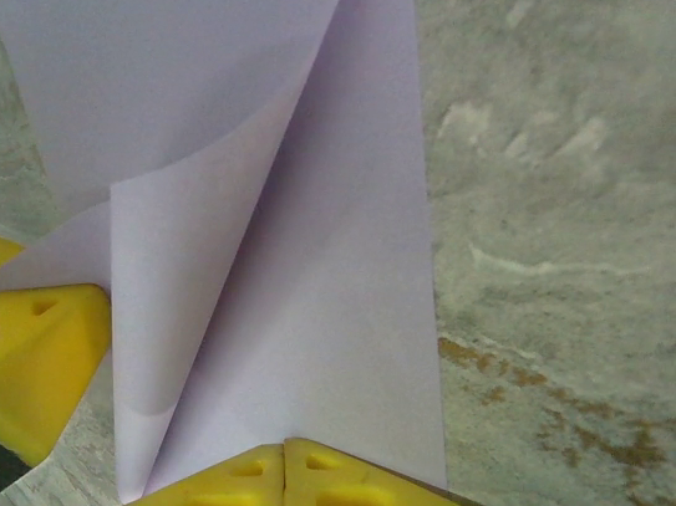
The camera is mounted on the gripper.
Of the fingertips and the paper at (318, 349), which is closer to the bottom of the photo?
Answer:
the fingertips
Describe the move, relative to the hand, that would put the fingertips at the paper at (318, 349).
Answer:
right 0.5 cm, then up 2.9 cm, then back 0.3 cm
